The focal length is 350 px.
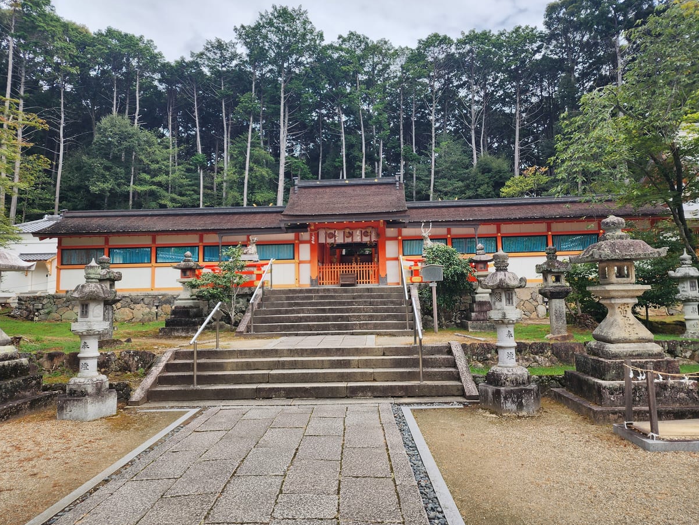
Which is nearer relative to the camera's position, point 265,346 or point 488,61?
point 265,346

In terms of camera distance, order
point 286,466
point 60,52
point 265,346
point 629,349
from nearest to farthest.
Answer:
point 286,466, point 629,349, point 265,346, point 60,52

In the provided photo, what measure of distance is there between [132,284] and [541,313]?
16984mm

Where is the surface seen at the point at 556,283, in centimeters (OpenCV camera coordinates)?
(551, 55, 949)

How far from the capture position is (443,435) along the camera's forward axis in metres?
4.34

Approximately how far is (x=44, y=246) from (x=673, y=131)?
2894cm

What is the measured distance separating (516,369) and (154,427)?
512cm

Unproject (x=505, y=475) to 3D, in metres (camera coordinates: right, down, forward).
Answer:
(1.45, 1.97, 3.35)

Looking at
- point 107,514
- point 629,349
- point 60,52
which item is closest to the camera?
point 107,514

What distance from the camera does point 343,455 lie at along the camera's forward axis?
3.71 meters

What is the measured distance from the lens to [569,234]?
581 inches

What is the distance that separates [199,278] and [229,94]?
101ft

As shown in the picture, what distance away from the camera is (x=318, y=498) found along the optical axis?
2895 millimetres

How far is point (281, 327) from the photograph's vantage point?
971 cm

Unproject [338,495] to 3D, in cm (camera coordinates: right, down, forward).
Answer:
(-9, 191, 294)

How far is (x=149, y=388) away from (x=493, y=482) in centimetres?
548

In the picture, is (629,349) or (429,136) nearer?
(629,349)

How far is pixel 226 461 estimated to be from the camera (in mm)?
3605

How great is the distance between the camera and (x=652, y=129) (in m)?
9.86

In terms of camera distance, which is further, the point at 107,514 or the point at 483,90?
the point at 483,90

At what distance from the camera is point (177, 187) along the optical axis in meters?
29.3

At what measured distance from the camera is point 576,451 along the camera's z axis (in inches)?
150

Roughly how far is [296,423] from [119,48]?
4110 cm
